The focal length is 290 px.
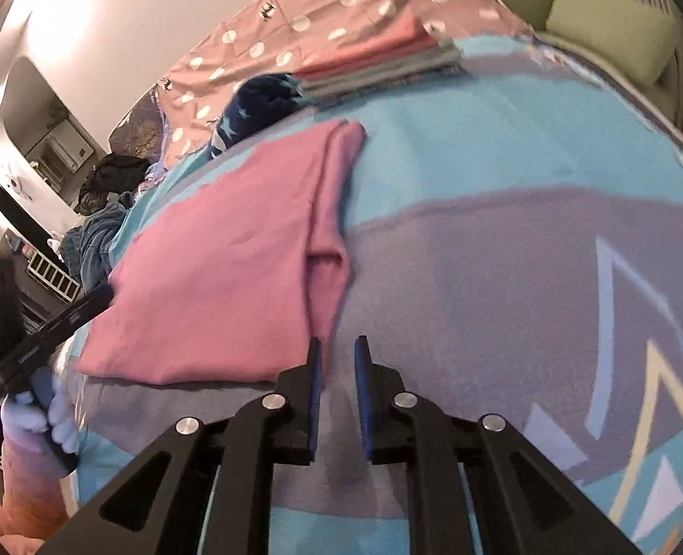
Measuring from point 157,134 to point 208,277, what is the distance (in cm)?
133.9

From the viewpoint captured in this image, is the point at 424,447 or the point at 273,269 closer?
the point at 424,447

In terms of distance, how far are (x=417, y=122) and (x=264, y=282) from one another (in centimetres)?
20.7

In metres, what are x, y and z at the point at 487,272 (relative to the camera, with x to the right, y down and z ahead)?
(0.075, -0.002, 0.136)

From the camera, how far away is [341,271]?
0.170m

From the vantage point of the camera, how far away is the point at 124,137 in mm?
1106

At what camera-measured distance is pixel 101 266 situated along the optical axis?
792 mm

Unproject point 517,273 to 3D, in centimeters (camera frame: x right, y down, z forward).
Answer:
(9.1, -0.2, 12.8)

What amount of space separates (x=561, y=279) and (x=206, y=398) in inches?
8.62

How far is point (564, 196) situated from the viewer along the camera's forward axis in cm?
14.2

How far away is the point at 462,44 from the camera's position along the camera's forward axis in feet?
1.438

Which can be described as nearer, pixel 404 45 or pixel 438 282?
pixel 438 282

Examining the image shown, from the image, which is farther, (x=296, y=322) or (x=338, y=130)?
(x=338, y=130)

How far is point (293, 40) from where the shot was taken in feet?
2.544

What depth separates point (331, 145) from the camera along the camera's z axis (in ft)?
0.844

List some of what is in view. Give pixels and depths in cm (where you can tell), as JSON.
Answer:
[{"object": "bed", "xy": [508, 212], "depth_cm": 15.2}, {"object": "pink dotted sheet", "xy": [325, 10]}]

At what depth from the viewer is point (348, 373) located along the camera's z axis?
5.33 inches

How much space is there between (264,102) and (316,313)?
0.411 m
